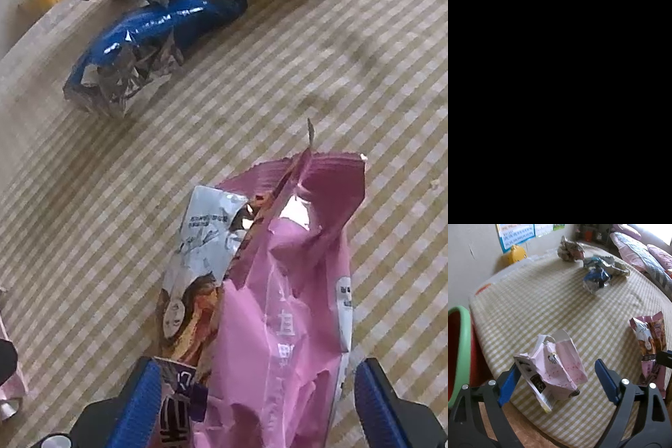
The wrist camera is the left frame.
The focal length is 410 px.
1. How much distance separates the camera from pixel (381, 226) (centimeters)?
15.8 centimeters.
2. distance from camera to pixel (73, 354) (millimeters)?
194 millimeters.
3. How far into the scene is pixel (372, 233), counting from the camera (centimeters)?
15.8 centimeters.
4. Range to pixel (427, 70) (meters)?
0.177 meters.
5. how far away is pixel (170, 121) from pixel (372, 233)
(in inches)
5.1 inches.
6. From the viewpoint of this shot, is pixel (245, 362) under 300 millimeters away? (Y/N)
Y.
